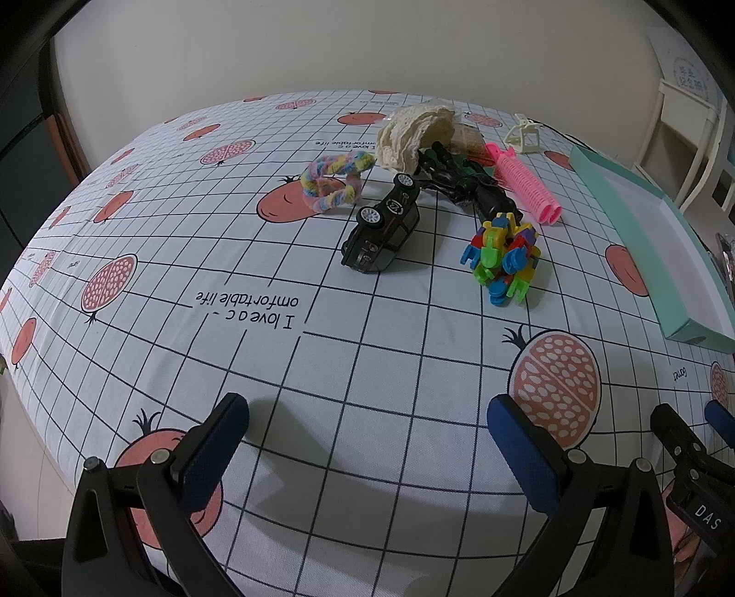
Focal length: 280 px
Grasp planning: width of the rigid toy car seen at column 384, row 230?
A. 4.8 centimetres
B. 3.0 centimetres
B
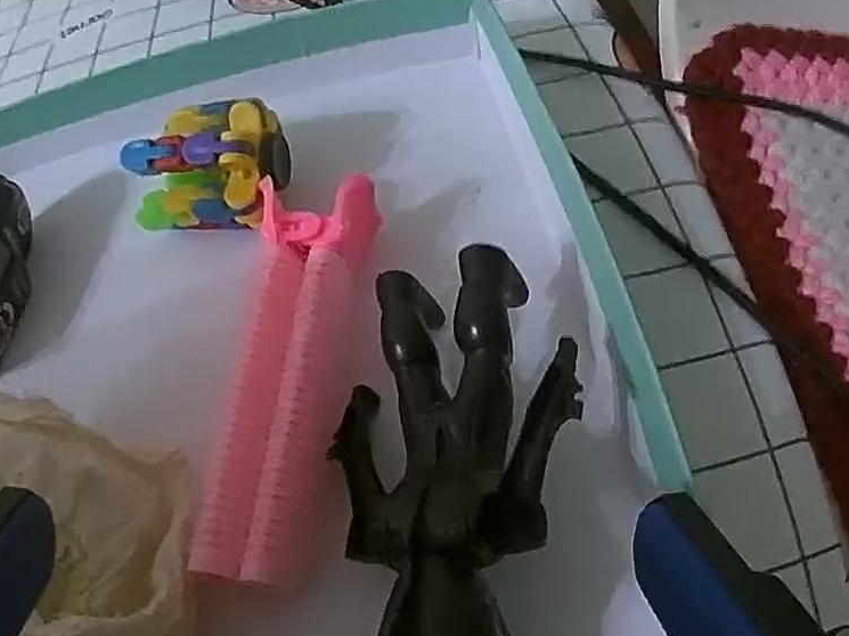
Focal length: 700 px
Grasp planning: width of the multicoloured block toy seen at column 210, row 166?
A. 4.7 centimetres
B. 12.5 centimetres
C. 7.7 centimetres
A
